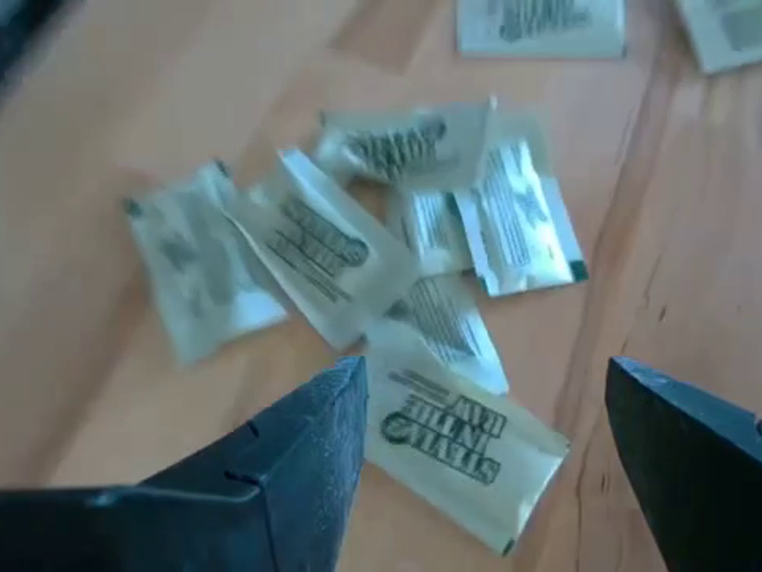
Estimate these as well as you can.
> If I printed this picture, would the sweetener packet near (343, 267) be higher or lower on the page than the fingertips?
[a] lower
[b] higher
[b]
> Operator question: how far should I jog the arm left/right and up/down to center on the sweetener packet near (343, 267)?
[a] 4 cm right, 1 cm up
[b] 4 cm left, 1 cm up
[b]
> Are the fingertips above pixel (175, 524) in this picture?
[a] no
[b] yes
[b]
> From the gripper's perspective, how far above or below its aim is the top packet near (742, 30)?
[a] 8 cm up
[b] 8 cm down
[a]
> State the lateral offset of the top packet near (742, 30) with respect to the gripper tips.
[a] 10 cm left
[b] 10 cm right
[b]
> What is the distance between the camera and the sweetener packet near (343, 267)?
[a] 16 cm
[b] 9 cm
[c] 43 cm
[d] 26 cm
[a]
